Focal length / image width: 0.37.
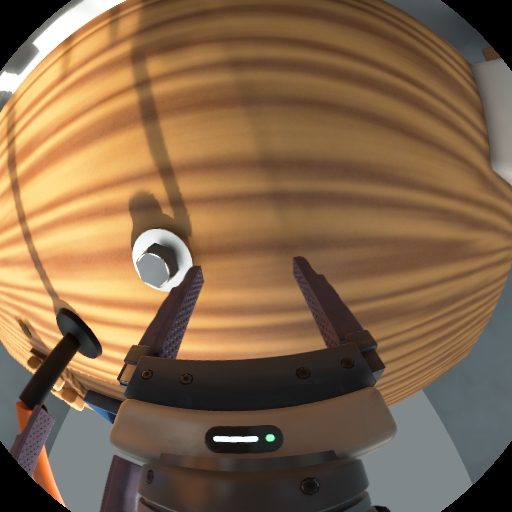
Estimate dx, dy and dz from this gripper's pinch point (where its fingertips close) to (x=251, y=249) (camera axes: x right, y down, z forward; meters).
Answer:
(0.003, -0.018, 0.013)

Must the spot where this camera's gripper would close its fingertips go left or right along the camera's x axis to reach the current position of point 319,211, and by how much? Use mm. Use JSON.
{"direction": "right", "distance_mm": 68}

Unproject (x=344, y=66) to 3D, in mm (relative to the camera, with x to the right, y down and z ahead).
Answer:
(92, -198, 111)

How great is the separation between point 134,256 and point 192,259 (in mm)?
65

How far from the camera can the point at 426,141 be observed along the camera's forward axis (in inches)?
5.44

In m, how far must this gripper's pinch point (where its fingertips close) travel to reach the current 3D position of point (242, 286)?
0.034

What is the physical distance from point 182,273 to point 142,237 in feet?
0.178

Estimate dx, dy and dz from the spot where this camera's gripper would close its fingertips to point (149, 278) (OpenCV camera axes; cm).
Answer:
(-9.1, 0.9, -1.1)

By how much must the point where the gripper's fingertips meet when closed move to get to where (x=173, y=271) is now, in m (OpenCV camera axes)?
(-0.068, 0.002, -0.005)

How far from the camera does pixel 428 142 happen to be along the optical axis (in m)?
0.138

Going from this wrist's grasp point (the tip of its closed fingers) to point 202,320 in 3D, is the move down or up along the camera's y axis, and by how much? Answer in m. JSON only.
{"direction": "down", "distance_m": 0.064}

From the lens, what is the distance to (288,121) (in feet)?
0.454

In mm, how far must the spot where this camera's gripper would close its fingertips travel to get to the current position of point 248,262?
19

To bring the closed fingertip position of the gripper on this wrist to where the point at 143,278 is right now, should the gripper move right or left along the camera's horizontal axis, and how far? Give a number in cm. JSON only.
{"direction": "left", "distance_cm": 9.8}

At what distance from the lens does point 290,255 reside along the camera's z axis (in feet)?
0.607

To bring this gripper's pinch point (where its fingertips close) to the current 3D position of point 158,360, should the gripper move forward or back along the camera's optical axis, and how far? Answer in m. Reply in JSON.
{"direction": "back", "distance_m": 0.112}

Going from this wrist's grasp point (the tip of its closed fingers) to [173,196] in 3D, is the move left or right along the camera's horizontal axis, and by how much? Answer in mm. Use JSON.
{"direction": "left", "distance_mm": 69}

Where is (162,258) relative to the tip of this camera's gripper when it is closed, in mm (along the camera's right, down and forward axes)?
(-73, -10, -17)

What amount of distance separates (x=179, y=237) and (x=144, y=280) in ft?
0.176

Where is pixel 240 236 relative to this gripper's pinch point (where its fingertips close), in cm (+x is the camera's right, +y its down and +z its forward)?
(-0.7, -3.0, 0.8)
